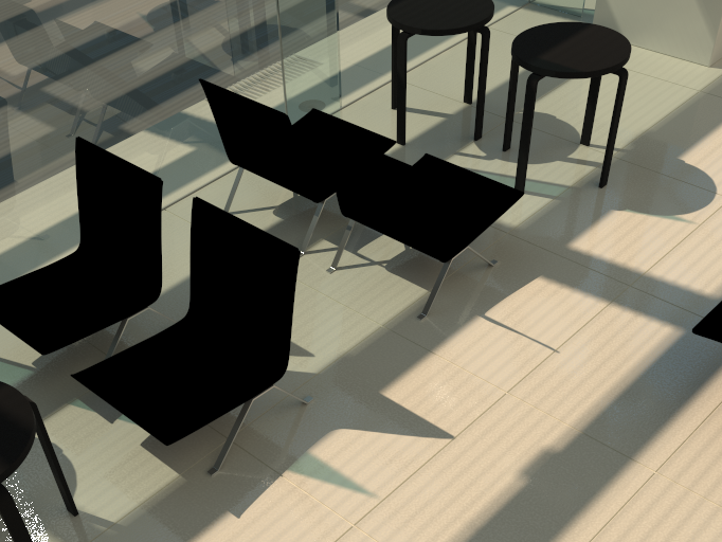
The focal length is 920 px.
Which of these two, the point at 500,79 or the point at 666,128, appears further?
the point at 500,79

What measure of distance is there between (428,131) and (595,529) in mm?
3574

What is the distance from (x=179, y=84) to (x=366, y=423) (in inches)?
101

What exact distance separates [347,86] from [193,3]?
1592 millimetres

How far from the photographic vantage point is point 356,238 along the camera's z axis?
5767 mm

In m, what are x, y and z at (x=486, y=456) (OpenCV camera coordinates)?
(0.59, 0.85, 4.27)

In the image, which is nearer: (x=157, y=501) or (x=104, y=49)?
(x=157, y=501)

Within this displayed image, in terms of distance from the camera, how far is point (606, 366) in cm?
476

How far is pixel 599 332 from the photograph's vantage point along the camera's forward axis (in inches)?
196

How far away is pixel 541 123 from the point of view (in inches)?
269

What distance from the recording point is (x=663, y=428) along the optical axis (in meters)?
4.40

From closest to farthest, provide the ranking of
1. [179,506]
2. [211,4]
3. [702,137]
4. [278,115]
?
[179,506] < [278,115] < [211,4] < [702,137]

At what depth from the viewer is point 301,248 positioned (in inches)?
223

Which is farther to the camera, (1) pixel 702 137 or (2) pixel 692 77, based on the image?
(2) pixel 692 77

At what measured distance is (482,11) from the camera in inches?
251

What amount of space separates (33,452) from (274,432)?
119 centimetres

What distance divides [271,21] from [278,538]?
3590 millimetres

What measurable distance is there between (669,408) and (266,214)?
109 inches

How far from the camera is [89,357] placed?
4.93m

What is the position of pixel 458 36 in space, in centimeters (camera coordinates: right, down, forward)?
(75, -177, 789)

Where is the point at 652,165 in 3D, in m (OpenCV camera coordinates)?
(1.86, -0.64, 6.33)

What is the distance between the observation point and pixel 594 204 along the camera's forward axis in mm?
5978

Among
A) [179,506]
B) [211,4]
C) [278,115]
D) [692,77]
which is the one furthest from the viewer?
[692,77]
